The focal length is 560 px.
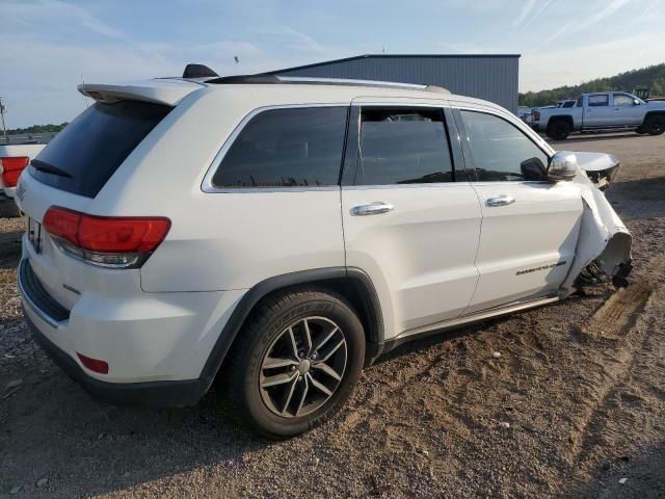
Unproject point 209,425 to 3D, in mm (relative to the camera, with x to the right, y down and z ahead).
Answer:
(-677, 968, 3092)

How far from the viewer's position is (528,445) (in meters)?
2.85

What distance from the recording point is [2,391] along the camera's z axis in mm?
3449

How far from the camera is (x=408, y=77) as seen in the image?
3067cm

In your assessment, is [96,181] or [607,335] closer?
[96,181]

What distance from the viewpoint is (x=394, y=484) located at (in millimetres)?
2602

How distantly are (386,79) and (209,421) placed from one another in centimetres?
2842

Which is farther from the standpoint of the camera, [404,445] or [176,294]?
[404,445]

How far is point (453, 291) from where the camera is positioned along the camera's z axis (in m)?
3.41

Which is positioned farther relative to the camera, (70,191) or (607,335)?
(607,335)

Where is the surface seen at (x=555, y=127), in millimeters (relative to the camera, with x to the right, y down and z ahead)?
(9898, -5422, 24969)

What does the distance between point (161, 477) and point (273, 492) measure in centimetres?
56

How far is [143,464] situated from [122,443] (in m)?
0.25

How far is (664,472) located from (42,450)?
3044 mm

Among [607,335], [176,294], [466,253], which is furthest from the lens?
[607,335]

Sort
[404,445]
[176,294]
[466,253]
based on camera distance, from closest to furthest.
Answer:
[176,294]
[404,445]
[466,253]

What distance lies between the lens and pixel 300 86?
9.66 feet

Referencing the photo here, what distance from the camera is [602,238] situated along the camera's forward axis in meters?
4.21

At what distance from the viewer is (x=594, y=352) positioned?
3.83 meters

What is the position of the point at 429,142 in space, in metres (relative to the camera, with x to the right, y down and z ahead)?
(0.59, -0.64, 3.40)

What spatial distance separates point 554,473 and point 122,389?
202 centimetres

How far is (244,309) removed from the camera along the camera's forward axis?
8.27ft

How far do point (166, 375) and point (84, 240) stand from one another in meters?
0.68
